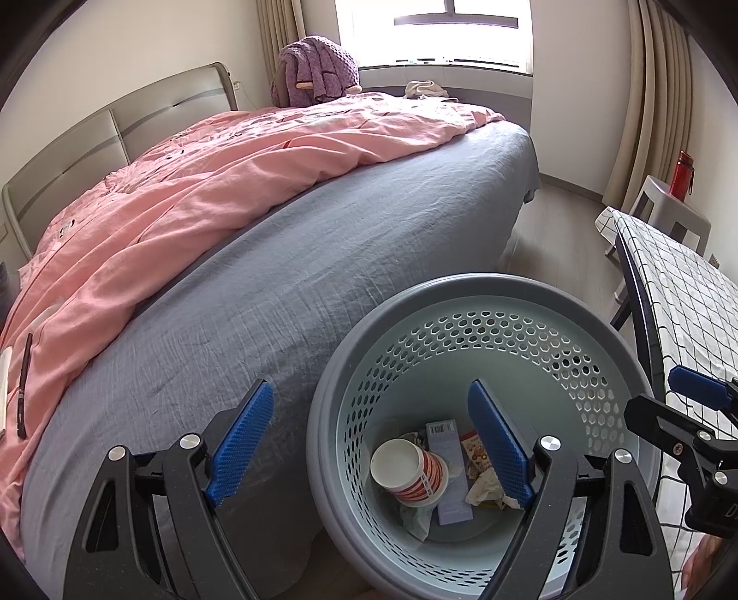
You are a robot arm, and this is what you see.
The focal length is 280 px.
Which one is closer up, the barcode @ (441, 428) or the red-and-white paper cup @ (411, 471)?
The red-and-white paper cup.
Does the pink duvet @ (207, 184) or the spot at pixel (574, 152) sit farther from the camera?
The spot at pixel (574, 152).
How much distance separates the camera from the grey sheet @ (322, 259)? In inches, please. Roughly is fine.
10 inches.
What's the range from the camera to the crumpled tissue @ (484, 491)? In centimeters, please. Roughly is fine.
29 centimeters.
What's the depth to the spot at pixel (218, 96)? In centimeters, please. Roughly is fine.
140 centimeters.
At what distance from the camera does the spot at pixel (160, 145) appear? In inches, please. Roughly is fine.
47 inches.
